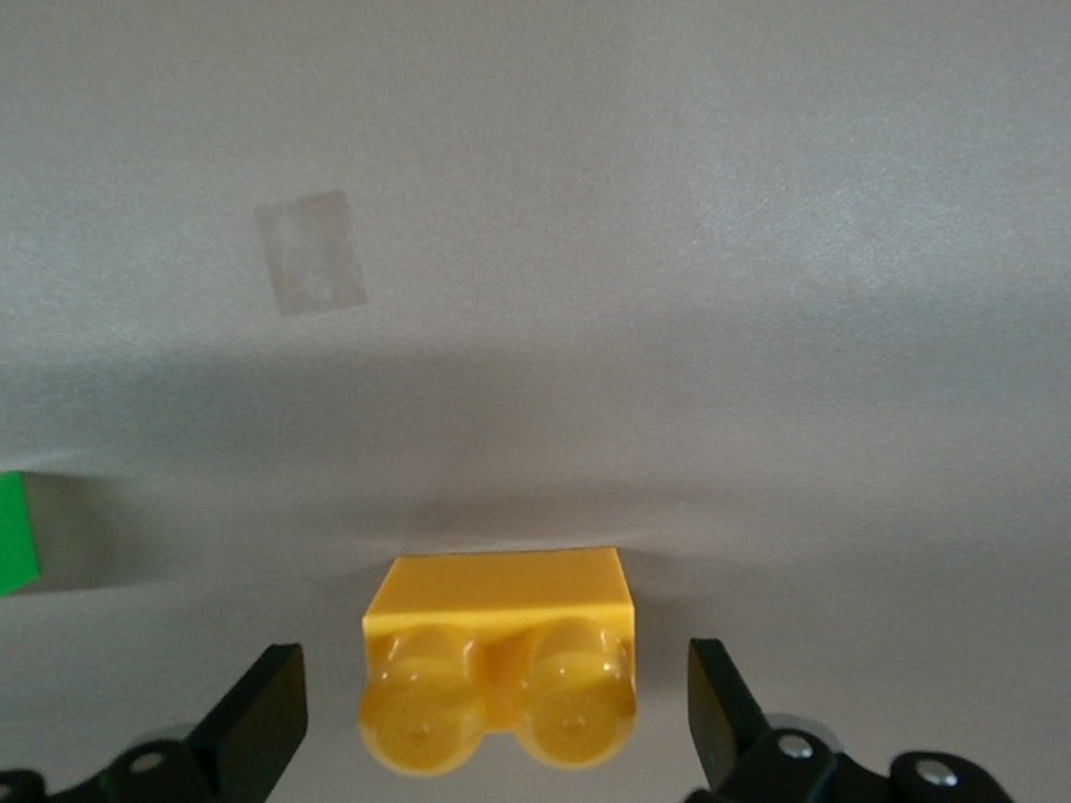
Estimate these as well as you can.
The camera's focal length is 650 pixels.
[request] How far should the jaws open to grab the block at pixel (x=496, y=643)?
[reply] 5.9 centimeters
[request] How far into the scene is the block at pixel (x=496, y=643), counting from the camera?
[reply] 15.0 centimeters
